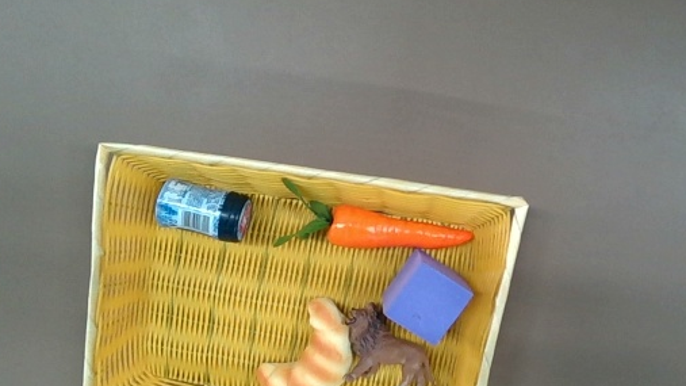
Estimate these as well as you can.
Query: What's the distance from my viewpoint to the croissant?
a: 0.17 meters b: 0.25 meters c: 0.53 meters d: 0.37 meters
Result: c
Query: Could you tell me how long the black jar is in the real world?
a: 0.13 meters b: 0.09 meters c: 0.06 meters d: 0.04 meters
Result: b
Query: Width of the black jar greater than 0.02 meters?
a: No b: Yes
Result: b
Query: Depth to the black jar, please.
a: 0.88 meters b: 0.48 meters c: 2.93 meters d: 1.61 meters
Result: b
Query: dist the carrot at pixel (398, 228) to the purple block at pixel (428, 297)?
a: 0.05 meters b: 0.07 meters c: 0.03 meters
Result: b
